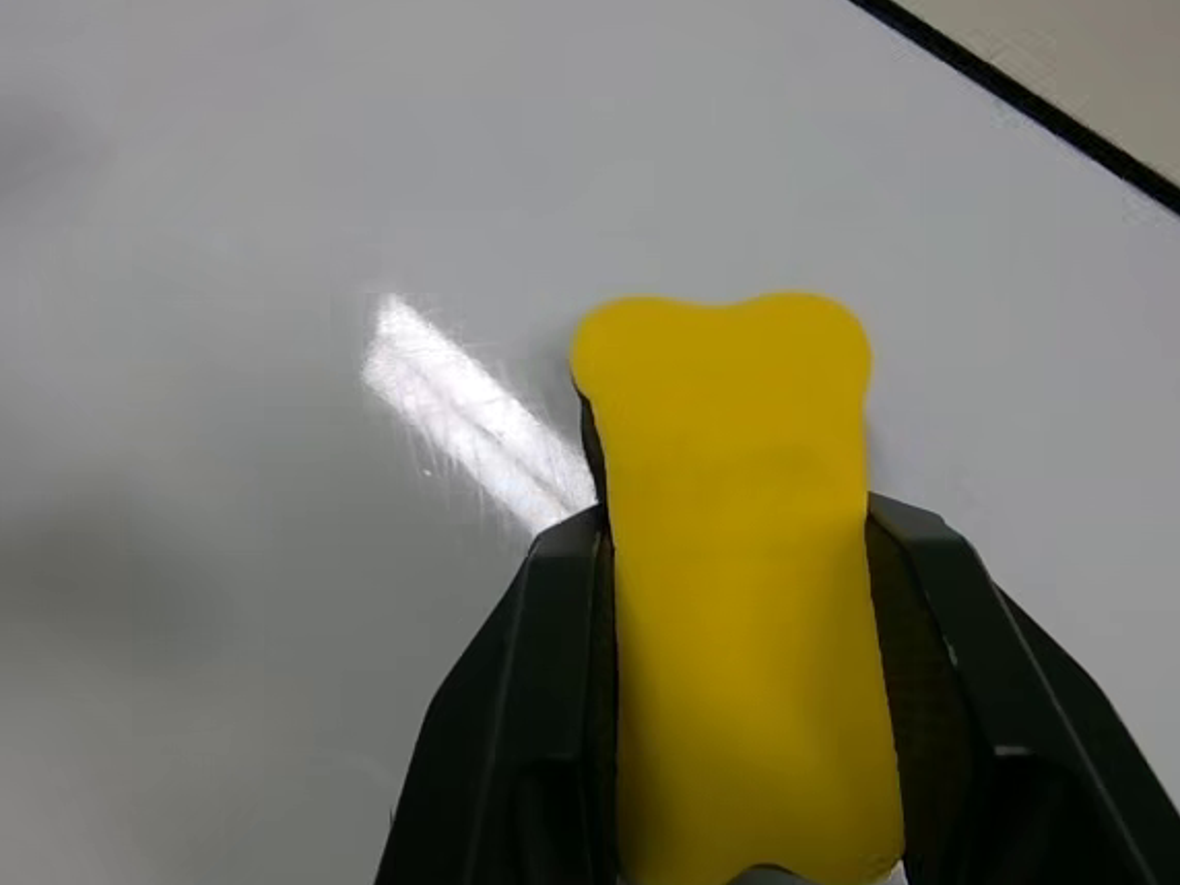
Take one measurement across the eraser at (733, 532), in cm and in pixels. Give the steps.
Actual size: about 6.1 cm
Edge pixels: (716, 306), (758, 866)
Apparent size = sqrt((758 - 716)^2 + (866 - 306)^2) = 562 px
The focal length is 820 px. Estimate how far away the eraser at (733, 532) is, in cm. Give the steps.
Depth = focal length * actual size / apparent size = 820 * 6.1 / 562 = 8.9 cm
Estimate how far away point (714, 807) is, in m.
0.080
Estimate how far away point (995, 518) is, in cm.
12.9
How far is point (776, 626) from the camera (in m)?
0.085
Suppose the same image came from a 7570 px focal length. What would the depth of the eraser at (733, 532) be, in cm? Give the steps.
Depth = focal length * actual size / apparent size = 7570 * 6.1 / 562 = 82.2 cm
